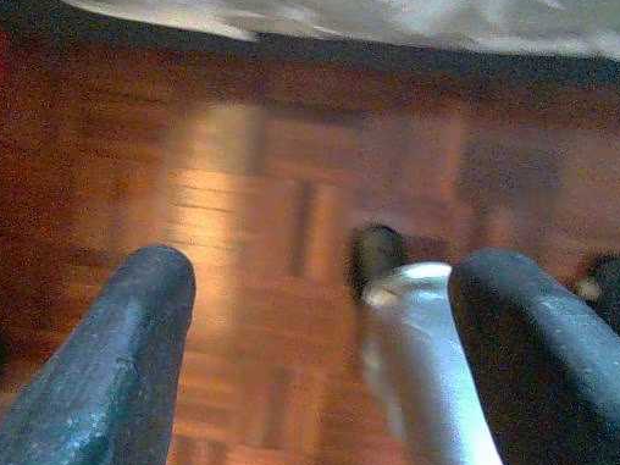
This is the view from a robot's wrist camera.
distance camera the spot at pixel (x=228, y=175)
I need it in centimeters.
Roughly 63 cm
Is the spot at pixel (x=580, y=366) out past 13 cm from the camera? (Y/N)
N
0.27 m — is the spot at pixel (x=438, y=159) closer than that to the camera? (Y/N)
N
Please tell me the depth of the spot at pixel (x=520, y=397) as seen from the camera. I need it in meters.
Roughly 0.08 m
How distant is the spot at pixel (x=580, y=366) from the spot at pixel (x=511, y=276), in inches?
Roughly 1 in
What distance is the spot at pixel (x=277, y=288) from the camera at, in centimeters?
Roughly 65 cm
